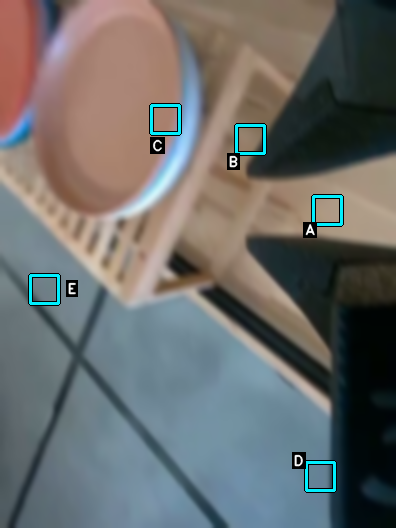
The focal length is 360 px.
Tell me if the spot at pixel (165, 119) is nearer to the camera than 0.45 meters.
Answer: yes
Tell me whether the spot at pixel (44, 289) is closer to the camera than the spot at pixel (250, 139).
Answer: no
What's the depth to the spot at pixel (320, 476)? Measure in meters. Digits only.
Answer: 1.334
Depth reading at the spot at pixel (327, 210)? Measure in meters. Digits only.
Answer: 0.395
